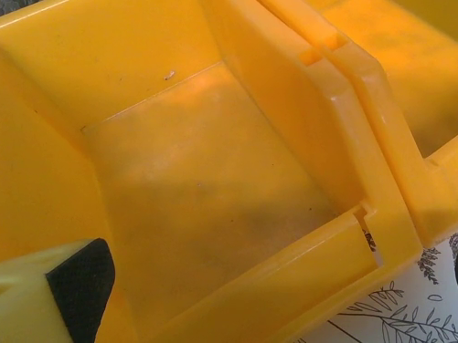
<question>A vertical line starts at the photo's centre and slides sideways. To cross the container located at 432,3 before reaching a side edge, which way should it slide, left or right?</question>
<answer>right</answer>
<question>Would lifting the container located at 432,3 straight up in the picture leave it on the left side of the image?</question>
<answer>no</answer>
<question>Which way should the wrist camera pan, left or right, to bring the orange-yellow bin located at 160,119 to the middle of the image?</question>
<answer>left</answer>
